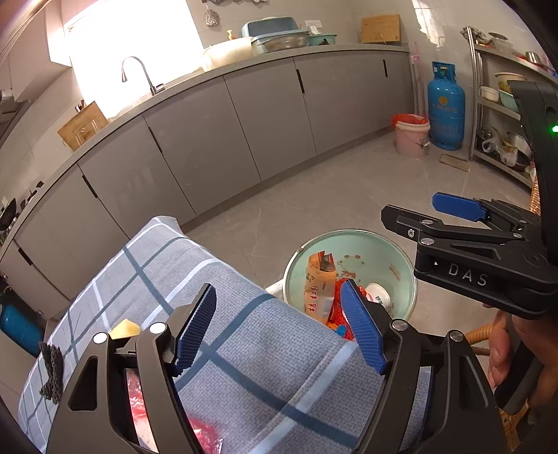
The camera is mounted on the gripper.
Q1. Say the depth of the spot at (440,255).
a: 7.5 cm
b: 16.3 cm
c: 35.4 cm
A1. a

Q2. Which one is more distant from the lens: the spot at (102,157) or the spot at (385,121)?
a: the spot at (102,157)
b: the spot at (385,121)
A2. b

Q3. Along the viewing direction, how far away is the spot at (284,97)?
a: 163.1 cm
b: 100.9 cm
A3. b

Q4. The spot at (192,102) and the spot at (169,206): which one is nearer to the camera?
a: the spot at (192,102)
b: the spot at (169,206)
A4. a

